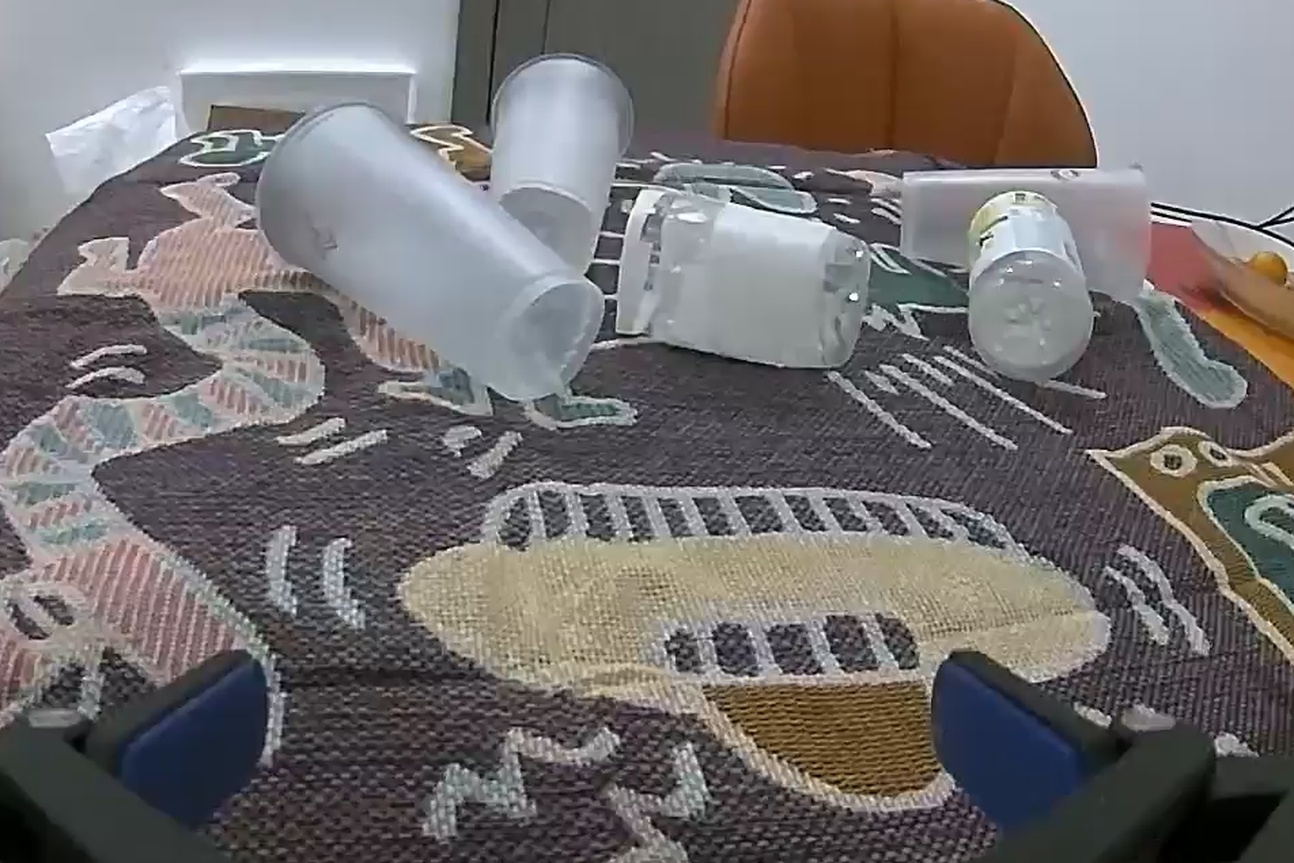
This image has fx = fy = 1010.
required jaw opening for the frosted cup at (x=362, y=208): 65 millimetres
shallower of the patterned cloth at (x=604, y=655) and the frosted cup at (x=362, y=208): The patterned cloth
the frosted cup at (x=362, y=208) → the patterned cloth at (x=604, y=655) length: 215 millimetres
